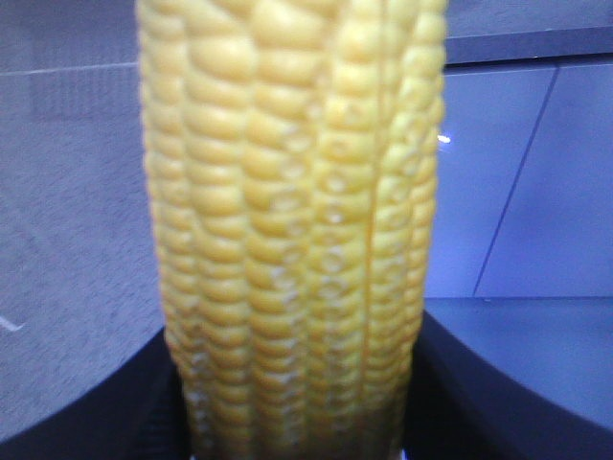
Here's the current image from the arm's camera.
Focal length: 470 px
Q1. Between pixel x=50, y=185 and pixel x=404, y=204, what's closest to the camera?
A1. pixel x=404, y=204

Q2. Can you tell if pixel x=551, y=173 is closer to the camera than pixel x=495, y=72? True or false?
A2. false

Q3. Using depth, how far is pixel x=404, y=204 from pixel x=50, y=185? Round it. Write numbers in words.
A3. fifty-one centimetres

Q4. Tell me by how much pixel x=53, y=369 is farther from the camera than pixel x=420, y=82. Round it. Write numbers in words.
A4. thirty centimetres

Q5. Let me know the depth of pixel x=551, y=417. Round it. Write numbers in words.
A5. seven centimetres

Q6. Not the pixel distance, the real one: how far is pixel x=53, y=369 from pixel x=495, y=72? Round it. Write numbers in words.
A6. sixty-eight centimetres

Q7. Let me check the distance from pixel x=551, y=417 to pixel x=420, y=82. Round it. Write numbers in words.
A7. five centimetres

